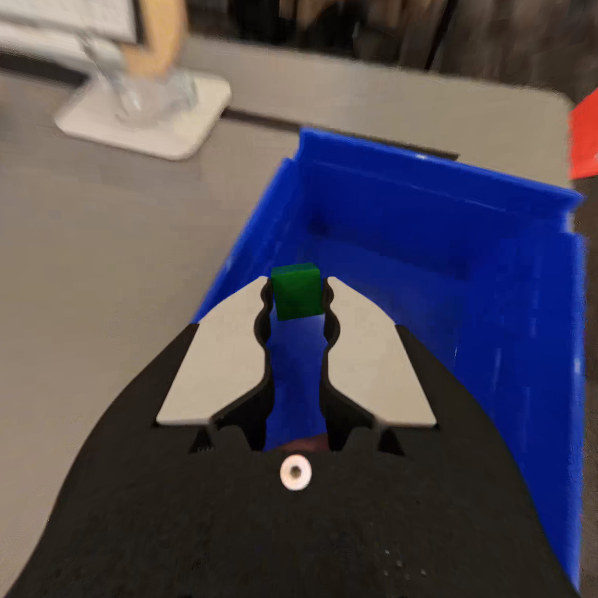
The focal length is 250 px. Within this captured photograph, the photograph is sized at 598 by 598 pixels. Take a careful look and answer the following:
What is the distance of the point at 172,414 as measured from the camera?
0.06 m

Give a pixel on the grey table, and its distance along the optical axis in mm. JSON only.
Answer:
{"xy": [97, 259], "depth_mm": 291}

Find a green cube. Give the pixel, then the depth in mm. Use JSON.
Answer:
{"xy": [297, 291], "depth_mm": 132}

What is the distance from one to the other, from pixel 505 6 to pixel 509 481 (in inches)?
115.53

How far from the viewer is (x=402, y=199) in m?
0.23

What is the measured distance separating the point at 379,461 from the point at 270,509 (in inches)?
0.90

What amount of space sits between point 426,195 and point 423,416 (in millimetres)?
211

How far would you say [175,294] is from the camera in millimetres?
273

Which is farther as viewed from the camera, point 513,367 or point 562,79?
point 562,79

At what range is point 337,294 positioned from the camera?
0.362 ft

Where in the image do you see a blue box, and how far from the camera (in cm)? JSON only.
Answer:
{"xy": [453, 226], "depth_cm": 23.3}

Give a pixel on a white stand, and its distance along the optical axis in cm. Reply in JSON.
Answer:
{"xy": [145, 120], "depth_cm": 36.0}

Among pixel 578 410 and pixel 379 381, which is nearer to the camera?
pixel 379 381

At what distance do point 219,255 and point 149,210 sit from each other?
0.12 m

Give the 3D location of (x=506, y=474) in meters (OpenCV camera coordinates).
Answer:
(0.044, 0.037, 0.053)

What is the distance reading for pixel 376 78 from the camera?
15.30 inches

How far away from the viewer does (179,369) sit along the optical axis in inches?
2.96

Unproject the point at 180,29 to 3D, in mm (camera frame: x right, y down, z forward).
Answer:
(-95, -217, 201)

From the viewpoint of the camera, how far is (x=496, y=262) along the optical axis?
0.747 feet

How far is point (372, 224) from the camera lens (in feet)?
0.88

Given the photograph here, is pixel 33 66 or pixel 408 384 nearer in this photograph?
pixel 408 384
